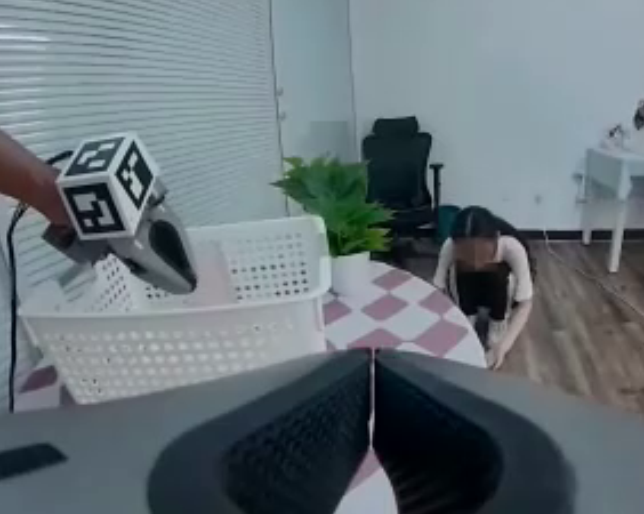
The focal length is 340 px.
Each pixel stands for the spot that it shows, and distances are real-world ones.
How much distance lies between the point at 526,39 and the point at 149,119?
2.460 m

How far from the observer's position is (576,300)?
1675mm

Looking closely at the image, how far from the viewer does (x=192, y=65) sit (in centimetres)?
94.8

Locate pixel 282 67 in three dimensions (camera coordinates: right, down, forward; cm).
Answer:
(-20.3, -84.1, 141.2)

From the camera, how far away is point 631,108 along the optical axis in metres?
1.752

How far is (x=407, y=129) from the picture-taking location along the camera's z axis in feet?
7.716

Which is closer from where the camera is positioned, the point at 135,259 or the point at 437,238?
the point at 135,259

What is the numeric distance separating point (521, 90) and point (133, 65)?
2.425m

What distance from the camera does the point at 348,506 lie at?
13.68 inches

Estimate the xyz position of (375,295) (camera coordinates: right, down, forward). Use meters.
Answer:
(0.110, 0.083, 0.725)

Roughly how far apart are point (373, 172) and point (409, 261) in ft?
2.316

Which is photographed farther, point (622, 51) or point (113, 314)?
point (622, 51)

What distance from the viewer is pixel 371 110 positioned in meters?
2.482

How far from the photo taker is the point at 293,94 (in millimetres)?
1539

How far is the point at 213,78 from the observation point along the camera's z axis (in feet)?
3.414

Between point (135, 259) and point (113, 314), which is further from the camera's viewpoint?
point (135, 259)

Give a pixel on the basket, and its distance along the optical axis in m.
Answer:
(190, 332), 0.334 m

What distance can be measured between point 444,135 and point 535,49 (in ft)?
3.130
